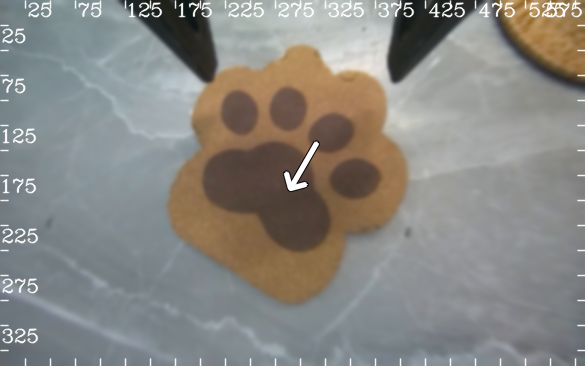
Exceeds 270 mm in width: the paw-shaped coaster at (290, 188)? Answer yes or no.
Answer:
No.
